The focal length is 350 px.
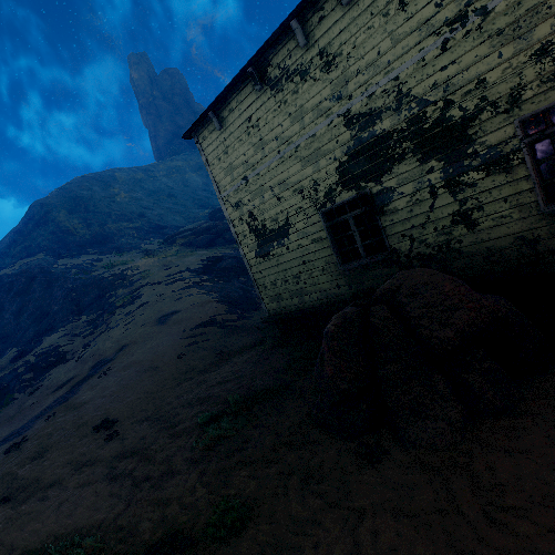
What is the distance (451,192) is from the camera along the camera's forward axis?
22.3 feet

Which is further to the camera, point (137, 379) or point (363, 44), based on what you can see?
point (137, 379)

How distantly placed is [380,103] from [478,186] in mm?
2383

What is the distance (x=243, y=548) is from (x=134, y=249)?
1435 inches

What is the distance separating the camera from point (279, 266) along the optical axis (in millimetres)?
10269

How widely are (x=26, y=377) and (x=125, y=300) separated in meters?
7.29

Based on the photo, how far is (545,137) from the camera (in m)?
5.88

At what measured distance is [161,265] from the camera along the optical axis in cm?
2744

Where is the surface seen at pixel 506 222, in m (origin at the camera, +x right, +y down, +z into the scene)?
(3.85, -0.91, 6.38)

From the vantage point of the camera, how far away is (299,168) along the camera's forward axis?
877cm

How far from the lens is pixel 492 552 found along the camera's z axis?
2.89 meters

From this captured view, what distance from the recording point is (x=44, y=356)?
2102 centimetres

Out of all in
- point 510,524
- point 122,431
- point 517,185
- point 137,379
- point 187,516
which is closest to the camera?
point 510,524

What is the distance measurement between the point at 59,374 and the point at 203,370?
11.6 meters

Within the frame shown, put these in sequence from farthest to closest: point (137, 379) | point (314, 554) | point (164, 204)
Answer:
point (164, 204) → point (137, 379) → point (314, 554)

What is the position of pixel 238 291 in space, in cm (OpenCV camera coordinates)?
(-251, 95, 2204)

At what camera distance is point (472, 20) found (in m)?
5.88

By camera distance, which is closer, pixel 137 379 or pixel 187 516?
pixel 187 516

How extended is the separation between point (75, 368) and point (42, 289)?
15455mm

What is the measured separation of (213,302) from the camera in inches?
743

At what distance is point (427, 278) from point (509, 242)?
191 centimetres

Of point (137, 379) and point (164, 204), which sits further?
point (164, 204)

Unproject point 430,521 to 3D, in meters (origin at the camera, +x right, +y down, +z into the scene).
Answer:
(1.43, 2.31, 3.34)
